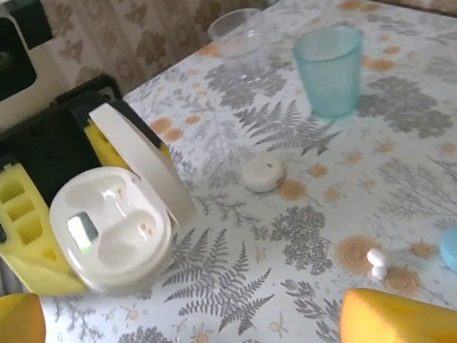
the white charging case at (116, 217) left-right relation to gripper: left
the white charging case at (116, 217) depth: 15.6 cm
